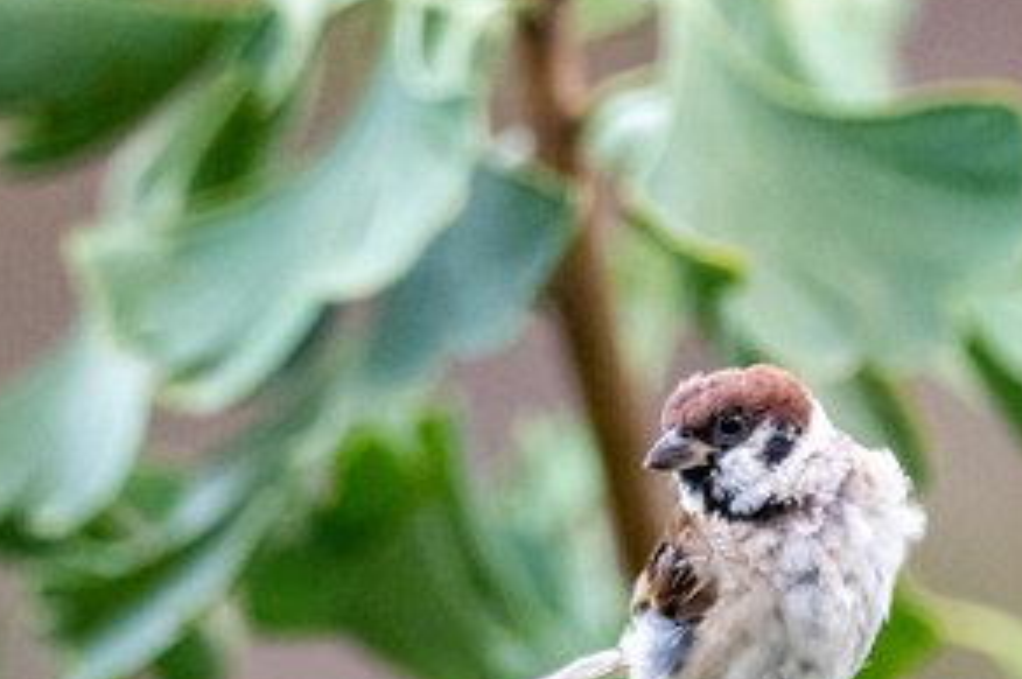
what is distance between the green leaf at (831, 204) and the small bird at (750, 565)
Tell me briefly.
Close to 206 mm.
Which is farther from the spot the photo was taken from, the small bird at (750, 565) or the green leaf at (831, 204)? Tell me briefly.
The green leaf, it's more distant.
